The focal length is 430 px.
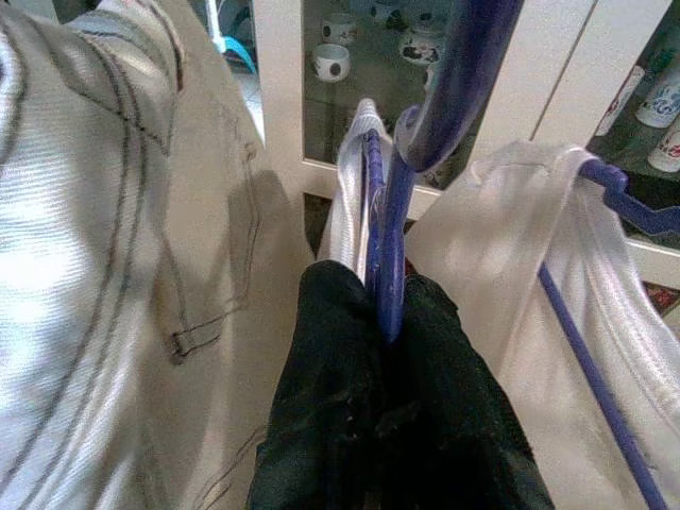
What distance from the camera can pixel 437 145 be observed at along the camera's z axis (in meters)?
0.06

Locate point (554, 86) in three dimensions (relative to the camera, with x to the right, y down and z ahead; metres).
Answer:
(0.234, -0.175, 0.461)

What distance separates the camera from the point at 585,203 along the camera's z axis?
0.648 feet

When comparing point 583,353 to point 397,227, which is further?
point 583,353

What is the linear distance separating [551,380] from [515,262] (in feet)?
0.19

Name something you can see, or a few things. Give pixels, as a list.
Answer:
- purple hanger (389, 227)

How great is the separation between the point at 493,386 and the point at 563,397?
0.16 metres

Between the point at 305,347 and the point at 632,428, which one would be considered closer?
the point at 305,347

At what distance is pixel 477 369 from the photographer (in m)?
0.07

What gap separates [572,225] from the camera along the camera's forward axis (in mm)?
199

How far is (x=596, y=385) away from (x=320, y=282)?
16.0 centimetres

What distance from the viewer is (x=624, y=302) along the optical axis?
0.18 metres

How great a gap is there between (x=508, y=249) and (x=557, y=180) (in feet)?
0.12

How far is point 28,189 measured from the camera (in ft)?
0.29

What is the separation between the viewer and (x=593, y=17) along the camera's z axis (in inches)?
16.05

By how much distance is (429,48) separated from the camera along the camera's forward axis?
636 millimetres

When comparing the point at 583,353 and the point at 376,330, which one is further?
the point at 583,353

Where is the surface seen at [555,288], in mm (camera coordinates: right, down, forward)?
(100, 18, 197)
